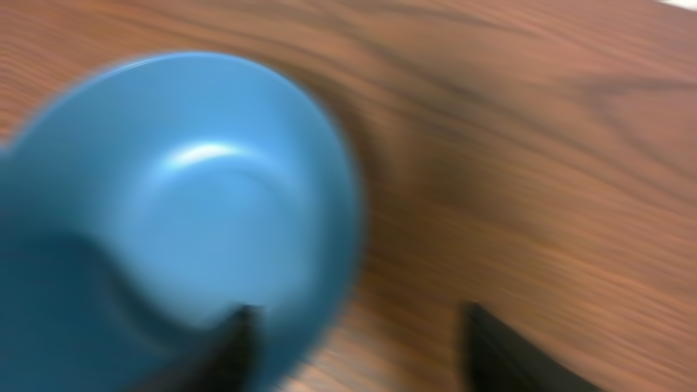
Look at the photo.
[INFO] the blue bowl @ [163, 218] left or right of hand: left
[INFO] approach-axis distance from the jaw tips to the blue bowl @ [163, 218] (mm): 117
